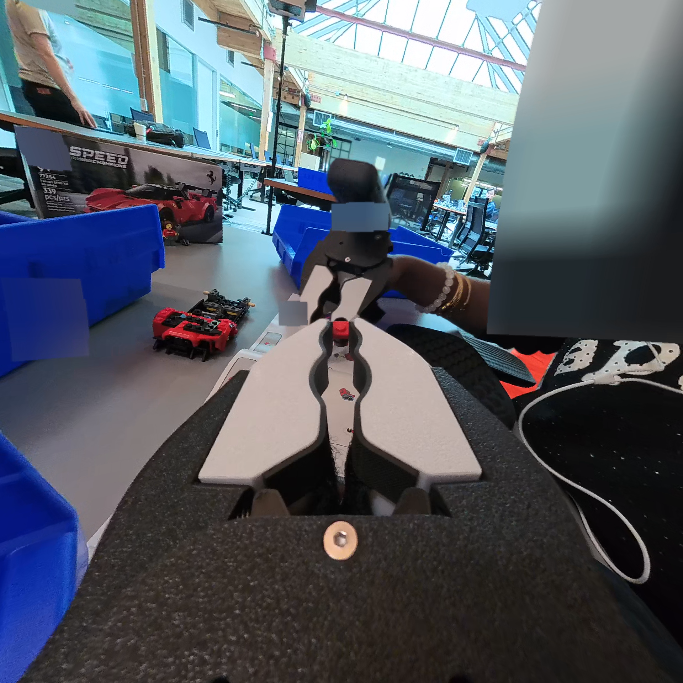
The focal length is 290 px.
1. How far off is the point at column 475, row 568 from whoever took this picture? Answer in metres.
0.046 m
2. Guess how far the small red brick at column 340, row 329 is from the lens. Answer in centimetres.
13.2 cm
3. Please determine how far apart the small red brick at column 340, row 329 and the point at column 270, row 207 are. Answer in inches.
95.3 in
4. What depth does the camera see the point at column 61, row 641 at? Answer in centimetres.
4.3 cm
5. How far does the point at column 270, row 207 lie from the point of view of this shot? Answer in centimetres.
224.4 cm
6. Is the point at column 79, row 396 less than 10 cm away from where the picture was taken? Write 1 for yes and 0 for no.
0
